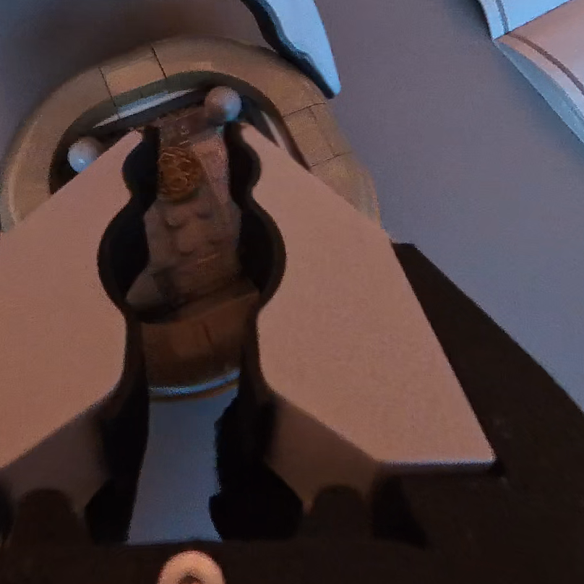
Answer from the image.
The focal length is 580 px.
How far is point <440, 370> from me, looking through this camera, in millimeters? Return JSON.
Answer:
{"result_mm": 82}
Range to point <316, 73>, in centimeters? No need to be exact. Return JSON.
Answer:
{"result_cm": 16}
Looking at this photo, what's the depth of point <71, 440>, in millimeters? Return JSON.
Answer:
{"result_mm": 68}
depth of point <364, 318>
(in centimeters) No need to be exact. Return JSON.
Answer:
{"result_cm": 9}
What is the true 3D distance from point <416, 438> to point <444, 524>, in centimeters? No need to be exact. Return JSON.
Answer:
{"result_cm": 1}
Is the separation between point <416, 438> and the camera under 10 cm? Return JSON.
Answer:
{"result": true}
